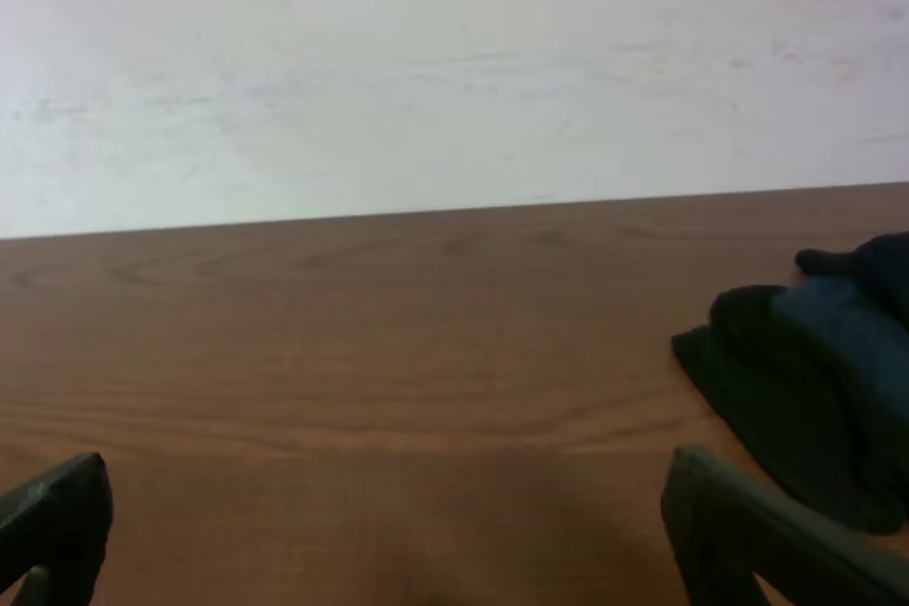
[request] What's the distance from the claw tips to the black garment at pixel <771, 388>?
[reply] The black garment at pixel <771, 388> is 318 mm away.
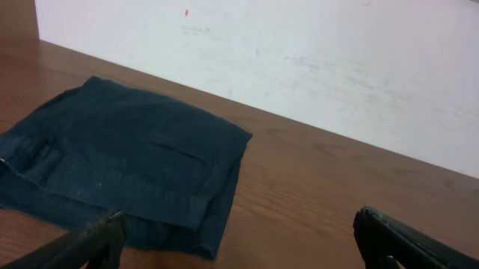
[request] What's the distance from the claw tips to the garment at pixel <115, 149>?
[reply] The garment at pixel <115, 149> is 235 mm away.
